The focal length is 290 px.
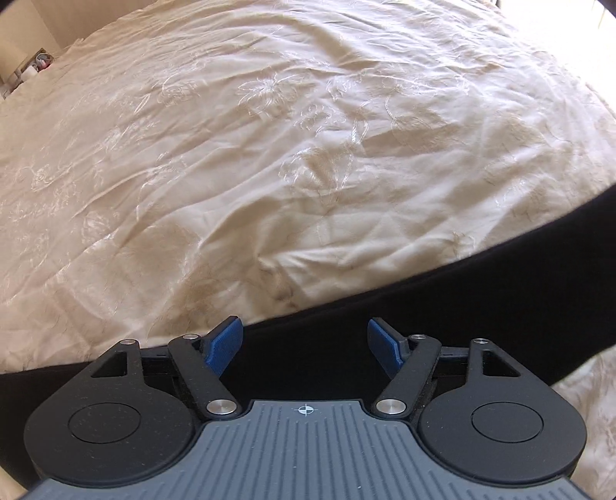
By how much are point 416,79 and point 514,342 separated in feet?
0.869

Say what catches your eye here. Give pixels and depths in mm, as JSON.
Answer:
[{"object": "bedspread", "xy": [270, 154], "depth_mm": 229}, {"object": "pants", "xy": [481, 285], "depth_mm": 166}]

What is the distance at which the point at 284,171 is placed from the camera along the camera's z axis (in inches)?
8.23

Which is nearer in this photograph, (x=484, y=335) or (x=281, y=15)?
(x=484, y=335)

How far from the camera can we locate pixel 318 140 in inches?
8.71

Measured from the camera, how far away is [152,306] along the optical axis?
194 mm

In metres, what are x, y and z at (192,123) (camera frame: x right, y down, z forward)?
(-0.117, -0.138, 0.255)

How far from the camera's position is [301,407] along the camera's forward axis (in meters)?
0.062

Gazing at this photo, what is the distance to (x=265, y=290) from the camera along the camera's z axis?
0.189m

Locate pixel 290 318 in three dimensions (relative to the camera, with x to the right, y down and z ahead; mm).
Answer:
(-10, 39, 178)

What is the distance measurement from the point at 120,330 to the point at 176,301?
0.061 meters

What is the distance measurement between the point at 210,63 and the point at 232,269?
0.295 m

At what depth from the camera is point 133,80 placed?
34.0 cm

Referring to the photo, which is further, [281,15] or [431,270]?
[281,15]

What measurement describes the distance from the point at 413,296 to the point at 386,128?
145 mm

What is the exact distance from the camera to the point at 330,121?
0.232 m

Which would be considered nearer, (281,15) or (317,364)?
(317,364)

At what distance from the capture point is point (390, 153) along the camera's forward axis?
0.215m
